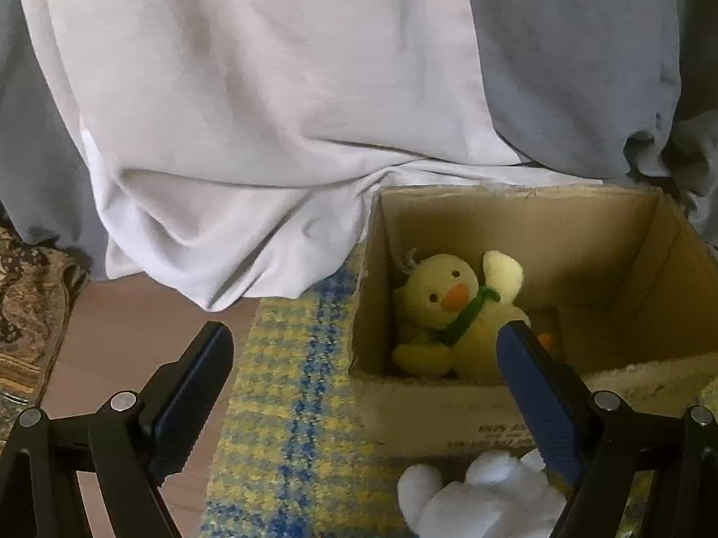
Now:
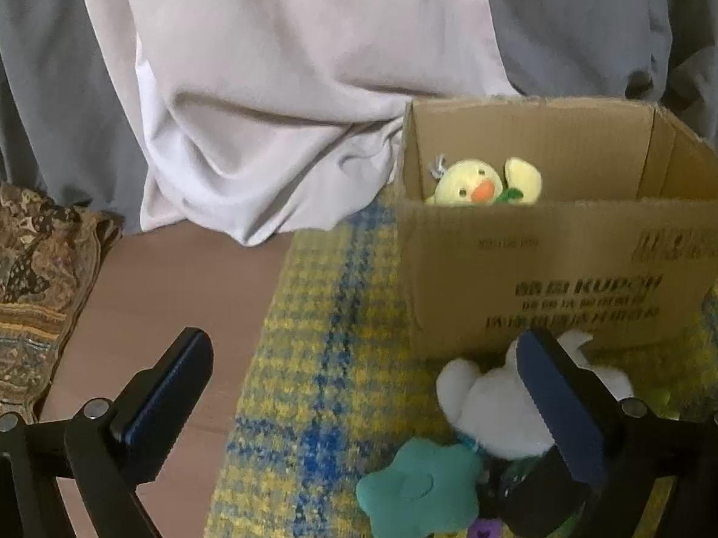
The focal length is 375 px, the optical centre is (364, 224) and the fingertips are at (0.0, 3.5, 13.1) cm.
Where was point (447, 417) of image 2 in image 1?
[406, 521]
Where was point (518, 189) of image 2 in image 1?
[495, 289]
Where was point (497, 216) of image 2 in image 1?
[458, 391]
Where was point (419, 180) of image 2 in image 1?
[388, 272]
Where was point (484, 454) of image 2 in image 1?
out of view
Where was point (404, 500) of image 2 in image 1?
out of view
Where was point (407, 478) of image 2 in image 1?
out of view
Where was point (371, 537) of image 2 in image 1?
out of view
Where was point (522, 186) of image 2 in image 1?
[500, 285]
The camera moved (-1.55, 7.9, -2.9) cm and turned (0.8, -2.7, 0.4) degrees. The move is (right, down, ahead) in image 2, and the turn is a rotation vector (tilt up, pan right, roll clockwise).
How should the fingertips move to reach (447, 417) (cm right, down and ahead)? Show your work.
Match in image 1: (406, 521)
Lens distortion: too large to triangulate
Estimated depth: about 22.5 cm
Right of the camera: about 5.6 cm
Down from the camera: about 13.1 cm
From the fingertips = (right, down, depth) - fingertips = (5.6, 13.1, 22.5) - (0.0, 3.5, 13.1) = (5.6, 9.6, 9.4) cm
Would the fingertips close on that exact spot? no
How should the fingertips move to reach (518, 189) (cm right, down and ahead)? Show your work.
Match in image 1: (495, 289)
Lens distortion: small
Corrected for the turn = (495, 289) rotated by (-0.8, 2.7, -0.4) degrees = (516, 295)
Parallax in y = 295 - 189 = 106 px
Pixels from centre = 295 - 224 = 71 px
Depth = (focal length * move down - pixels from centre * move ahead) / parallax = (375 * 7.9 - 71 * (-2.9)) / 106 = (2962.5 - (-205.9)) / 106 = 3168.4 / 106 = 29.9 cm
Right of the camera: about 13.0 cm
Down from the camera: about -3.0 cm
From the fingertips = (right, down, depth) - fingertips = (13.0, -3.0, 29.9) - (0.0, 3.5, 13.1) = (13.0, -6.5, 16.8) cm
Would the fingertips close on that exact spot? no
